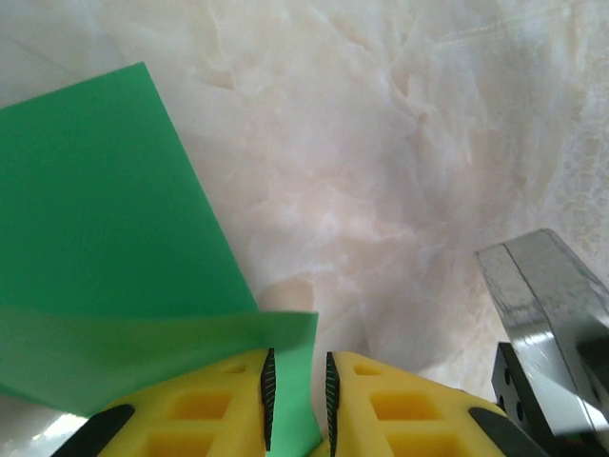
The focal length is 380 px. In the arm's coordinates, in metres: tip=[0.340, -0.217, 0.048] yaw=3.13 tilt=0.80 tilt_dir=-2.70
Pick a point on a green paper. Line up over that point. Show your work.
Green paper: at (110, 232)
Going straight down, the gripper lands at: (232, 330)
Error right in the image ≈ -0.033 m
Error up in the image ≈ 0.034 m
Image right, in the arm's axes = (cos(yaw), sin(yaw)) = (cos(3.13), sin(3.13)) = (-1.000, 0.012)
Image up, in the arm's axes = (-sin(yaw), cos(yaw)) = (-0.012, -1.000)
Move = error right × image right + error up × image up = -0.033 × (-1.000, 0.012) + 0.034 × (-0.012, -1.000) = (0.033, -0.034) m
Target = tip + move = (0.340, -0.217) + (0.033, -0.034) = (0.373, -0.251) m
Length of the move = √(0.033² + (-0.034)²) = 0.047 m
Already lined up (within 0.02 m)? 0.047 ≥ 0.02, so no
